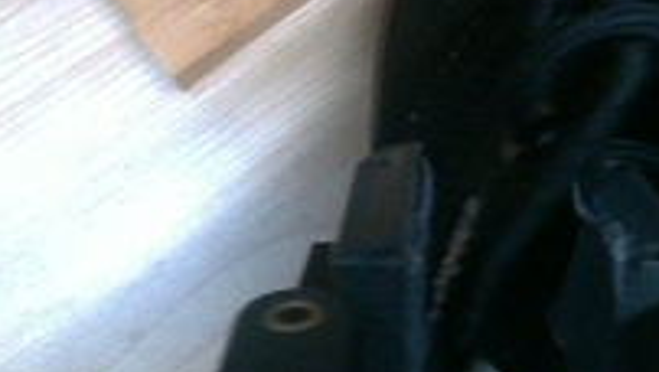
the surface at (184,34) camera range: 7.9 in
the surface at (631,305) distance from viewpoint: 3.0 in
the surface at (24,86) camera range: 8.5 in
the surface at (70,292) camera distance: 7.9 in
